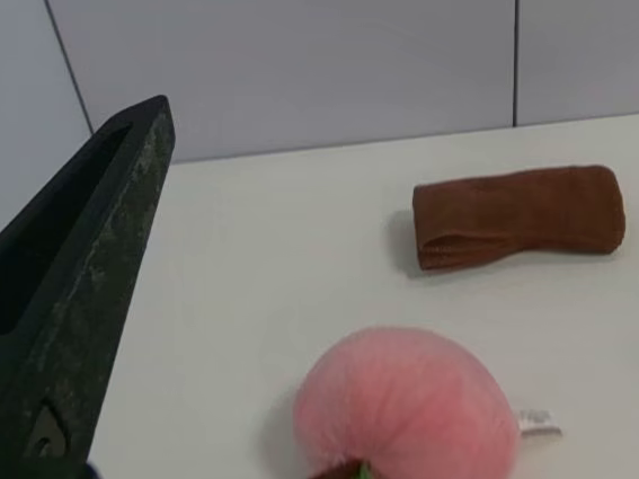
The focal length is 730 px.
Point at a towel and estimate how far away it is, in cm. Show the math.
Pixel: (520, 214)
Edges: (414, 228), (623, 206)
Size in the image = √((623 - 414)² + (228 - 206)²) = 210 px
Real size ≈ 15.5 cm
Distance = focal length × real size / size in the image = 730 × 15.5 / 210 = 53.9 cm
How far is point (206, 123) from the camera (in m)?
0.696
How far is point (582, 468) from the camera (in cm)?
41.1
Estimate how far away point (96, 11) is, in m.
0.623
